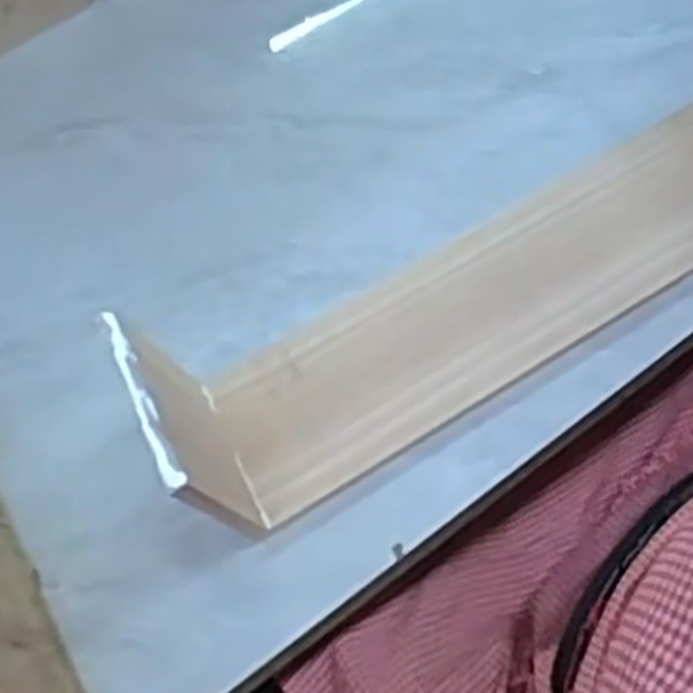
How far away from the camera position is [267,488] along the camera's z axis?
1.726 ft

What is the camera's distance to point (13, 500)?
562 mm

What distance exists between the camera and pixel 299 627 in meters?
0.511

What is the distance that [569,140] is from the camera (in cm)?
57.1

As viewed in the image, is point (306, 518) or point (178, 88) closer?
point (306, 518)

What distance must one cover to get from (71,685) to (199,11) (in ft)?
1.296

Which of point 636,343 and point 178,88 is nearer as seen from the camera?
point 636,343

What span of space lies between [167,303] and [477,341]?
17.6cm

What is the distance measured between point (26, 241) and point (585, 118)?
33.3 centimetres

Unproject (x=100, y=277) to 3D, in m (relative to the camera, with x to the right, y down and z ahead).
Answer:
(-0.136, -0.042, 0.599)

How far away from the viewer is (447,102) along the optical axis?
1.972 feet

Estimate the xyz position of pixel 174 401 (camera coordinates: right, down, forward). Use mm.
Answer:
(-83, 24, 539)

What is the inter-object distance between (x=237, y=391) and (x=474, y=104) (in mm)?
219

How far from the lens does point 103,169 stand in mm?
628

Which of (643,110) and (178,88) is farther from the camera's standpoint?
(178,88)

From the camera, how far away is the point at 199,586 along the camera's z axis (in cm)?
52.8

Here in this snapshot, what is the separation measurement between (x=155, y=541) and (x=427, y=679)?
0.516ft

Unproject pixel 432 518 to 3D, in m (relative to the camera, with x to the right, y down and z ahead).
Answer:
(0.044, 0.082, 0.517)

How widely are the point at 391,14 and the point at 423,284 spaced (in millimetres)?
202

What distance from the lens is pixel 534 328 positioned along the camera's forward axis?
0.530 metres

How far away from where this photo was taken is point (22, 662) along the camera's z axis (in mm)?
478
